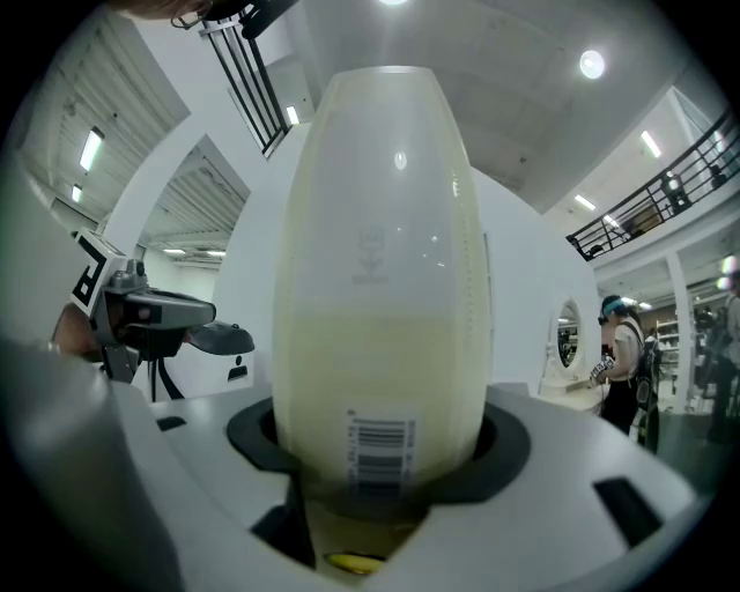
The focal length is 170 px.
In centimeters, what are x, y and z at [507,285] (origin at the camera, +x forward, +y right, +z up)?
(111.5, 100.7, 6.0)

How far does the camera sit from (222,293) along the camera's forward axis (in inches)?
44.89

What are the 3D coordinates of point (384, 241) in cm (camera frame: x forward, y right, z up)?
(6.3, 0.5, 1.9)

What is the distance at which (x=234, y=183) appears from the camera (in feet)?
4.158

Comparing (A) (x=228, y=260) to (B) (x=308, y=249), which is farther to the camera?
(A) (x=228, y=260)

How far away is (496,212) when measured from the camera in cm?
128.6

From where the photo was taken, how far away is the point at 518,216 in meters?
1.285

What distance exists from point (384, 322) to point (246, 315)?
1.380 meters

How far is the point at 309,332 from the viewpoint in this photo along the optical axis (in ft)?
0.200

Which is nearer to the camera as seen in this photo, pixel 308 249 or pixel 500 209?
pixel 308 249

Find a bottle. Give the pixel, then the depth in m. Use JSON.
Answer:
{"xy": [382, 266], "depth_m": 0.062}

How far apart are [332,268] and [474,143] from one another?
4881mm

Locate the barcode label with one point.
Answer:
[378,451]

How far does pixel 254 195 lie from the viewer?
138.6cm

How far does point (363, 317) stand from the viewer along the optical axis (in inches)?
2.39

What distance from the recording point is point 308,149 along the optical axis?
72 millimetres

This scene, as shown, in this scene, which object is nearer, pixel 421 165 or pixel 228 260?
pixel 421 165

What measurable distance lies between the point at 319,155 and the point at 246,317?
1360 mm

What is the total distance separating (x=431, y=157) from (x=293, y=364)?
107mm
